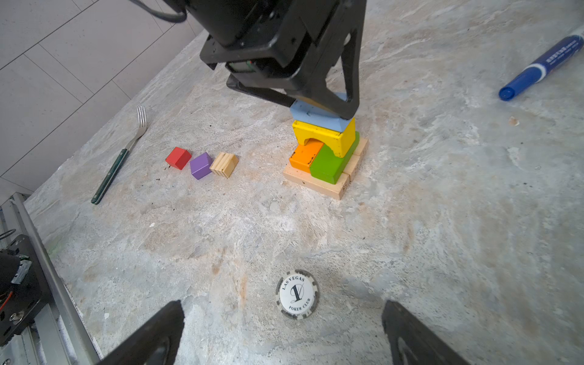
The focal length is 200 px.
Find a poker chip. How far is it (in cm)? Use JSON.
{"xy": [297, 289], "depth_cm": 19.1}
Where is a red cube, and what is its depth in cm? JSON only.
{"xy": [179, 156], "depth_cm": 33.6}
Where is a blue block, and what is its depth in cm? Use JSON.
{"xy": [307, 113], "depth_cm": 19.9}
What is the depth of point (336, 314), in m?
0.174
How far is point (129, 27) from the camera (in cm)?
57.8
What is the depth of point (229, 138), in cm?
34.1
